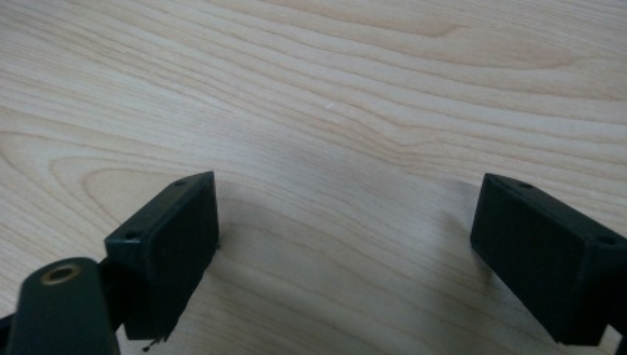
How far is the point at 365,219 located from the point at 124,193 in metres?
0.084

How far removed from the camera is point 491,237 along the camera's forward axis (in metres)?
0.082

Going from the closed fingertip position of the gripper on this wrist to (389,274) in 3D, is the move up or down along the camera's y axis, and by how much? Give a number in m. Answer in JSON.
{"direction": "down", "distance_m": 0.024}

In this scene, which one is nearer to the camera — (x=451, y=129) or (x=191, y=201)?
(x=191, y=201)

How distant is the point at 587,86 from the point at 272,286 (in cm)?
14.8

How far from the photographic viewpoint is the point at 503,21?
0.488 feet

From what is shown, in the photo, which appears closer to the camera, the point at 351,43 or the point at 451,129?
the point at 451,129

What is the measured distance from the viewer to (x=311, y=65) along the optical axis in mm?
137

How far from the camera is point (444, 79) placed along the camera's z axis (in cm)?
13.4

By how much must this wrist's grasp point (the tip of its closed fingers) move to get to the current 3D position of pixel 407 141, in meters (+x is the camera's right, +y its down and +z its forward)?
(0.027, -0.020, 0.008)

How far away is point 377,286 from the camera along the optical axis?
0.321 feet

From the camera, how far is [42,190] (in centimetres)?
11.3

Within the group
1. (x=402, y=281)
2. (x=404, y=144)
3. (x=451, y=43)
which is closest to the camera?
(x=402, y=281)

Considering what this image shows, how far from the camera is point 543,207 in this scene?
0.069 metres

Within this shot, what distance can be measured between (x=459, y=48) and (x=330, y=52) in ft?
0.187

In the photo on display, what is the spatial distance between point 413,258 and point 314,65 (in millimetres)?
87

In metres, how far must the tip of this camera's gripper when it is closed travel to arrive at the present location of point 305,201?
0.012

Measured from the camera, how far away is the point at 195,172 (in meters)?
0.115

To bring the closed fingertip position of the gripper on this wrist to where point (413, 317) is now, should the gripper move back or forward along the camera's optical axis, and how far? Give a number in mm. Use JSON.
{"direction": "back", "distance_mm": 18}

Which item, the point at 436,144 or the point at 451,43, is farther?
the point at 451,43

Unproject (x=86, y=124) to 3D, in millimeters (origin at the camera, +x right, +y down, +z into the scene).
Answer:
(-89, -20, 125)

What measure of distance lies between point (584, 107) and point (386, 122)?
0.080 metres

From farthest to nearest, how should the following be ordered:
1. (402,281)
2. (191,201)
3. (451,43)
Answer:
(451,43), (402,281), (191,201)

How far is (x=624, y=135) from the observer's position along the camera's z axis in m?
0.122

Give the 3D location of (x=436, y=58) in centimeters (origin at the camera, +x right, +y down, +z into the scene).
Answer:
(5.4, -5.1, 13.9)

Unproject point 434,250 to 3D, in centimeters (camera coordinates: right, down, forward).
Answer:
(3.9, 2.4, 10.3)

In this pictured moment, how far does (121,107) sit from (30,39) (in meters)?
0.065
